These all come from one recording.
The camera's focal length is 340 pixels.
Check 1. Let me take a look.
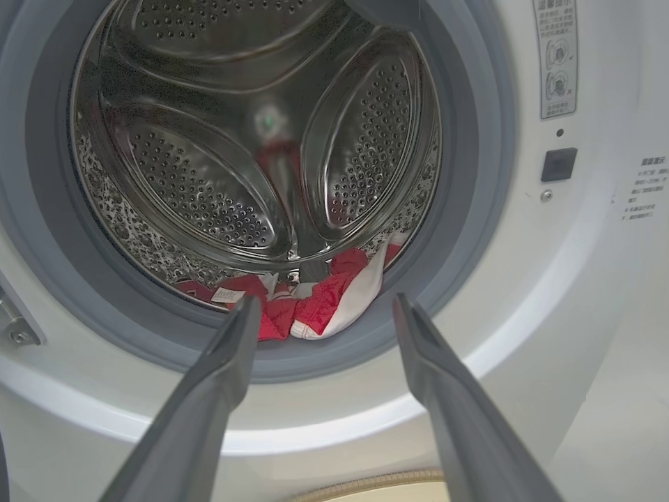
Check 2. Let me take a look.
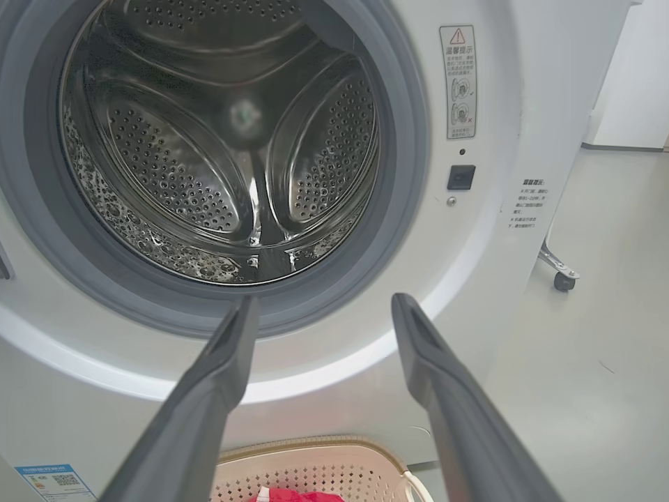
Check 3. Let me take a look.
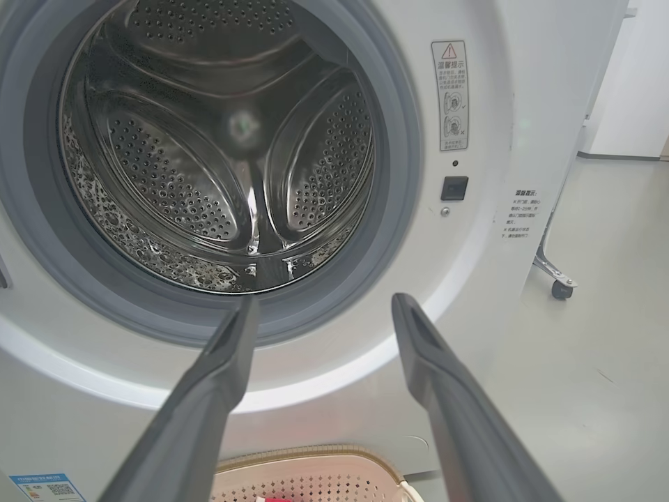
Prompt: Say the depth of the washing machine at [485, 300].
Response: Approximately 357 millimetres

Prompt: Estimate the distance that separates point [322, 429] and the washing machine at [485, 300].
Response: Approximately 262 millimetres

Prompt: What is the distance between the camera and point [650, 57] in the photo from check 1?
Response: Approximately 197 millimetres

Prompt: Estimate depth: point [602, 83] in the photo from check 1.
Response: Approximately 211 millimetres

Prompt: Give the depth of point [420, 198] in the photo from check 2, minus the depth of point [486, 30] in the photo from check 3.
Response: 60 millimetres

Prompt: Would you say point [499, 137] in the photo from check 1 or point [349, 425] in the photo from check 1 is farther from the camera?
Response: Point [349, 425] in the photo from check 1

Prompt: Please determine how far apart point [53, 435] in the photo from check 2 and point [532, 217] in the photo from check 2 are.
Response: Approximately 551 millimetres

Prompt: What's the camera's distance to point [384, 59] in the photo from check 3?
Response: Approximately 252 millimetres

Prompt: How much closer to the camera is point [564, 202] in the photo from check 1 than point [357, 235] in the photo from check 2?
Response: 73 millimetres

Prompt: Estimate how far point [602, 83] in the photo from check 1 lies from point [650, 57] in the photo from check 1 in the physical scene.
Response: Approximately 25 millimetres

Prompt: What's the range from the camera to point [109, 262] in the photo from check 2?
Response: Approximately 296 millimetres

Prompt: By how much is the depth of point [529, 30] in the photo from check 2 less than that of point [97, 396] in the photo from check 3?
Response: 88 millimetres

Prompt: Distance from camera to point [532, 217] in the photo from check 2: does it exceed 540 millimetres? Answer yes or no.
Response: No

